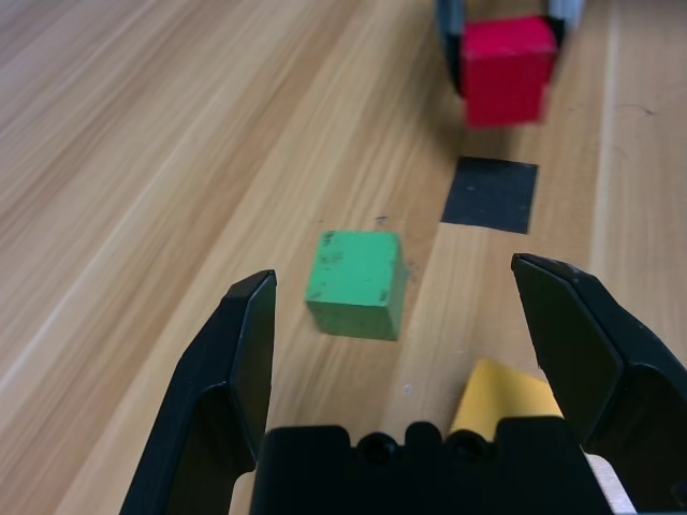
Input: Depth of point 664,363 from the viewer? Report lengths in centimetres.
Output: I'd estimate 7.1cm.
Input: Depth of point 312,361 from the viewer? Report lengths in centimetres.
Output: I'd estimate 21.8cm.
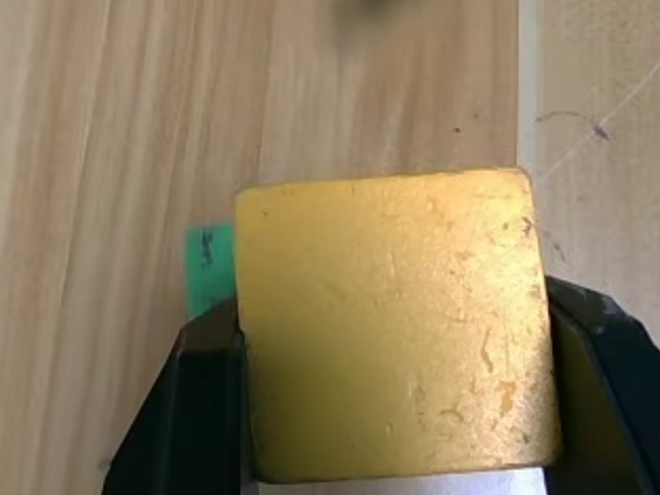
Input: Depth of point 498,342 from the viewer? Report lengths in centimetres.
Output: I'd estimate 10.9cm.
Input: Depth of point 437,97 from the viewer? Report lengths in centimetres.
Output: I'd estimate 26.8cm.
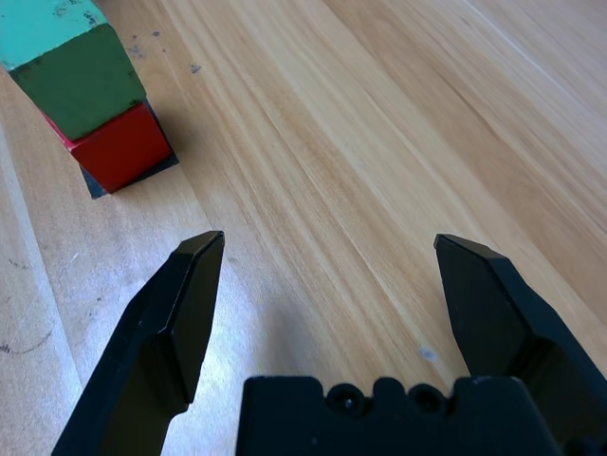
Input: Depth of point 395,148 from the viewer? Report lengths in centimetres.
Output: I'd estimate 20.9cm.
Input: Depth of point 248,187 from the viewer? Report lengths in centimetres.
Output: I'd estimate 19.8cm.
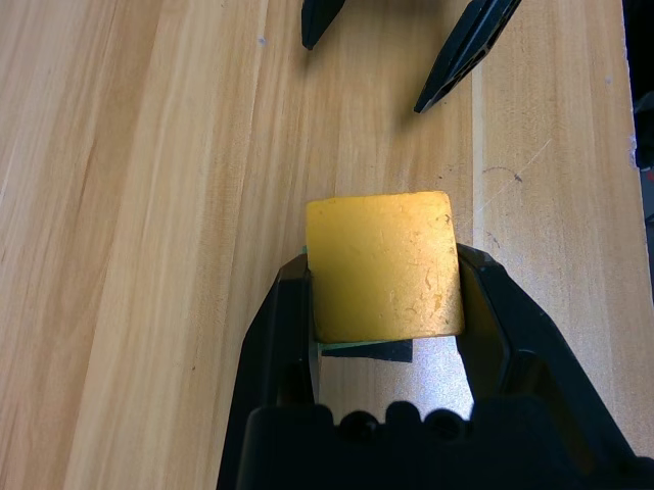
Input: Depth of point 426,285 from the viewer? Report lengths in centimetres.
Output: I'd estimate 10.7cm.
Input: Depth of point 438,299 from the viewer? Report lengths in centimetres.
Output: I'd estimate 10.6cm.
